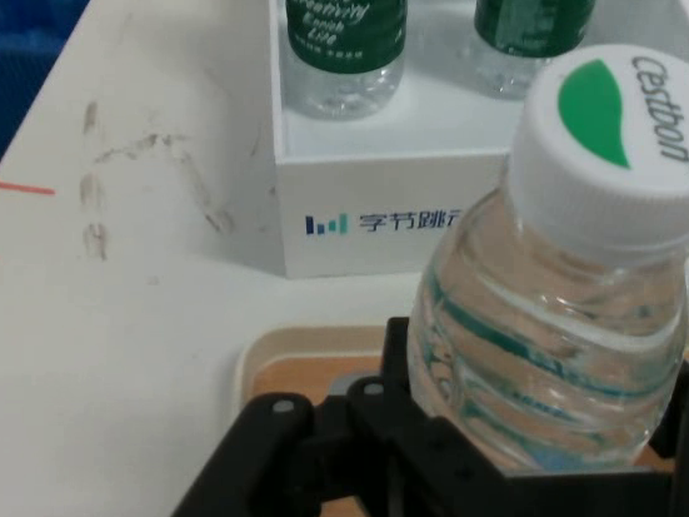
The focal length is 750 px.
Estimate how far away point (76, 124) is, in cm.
39.9
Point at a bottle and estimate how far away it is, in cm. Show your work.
Pixel: (347, 9)
Opposite edges: (289, 41), (404, 41)
Span in pixels = 404 - 289 = 115 px
True span ≈ 5.7 cm
Depth = focal length * true span / span in pixels = 750 * 5.7 / 115 = 37.2 cm
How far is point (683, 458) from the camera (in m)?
0.11
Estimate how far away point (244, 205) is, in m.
0.37
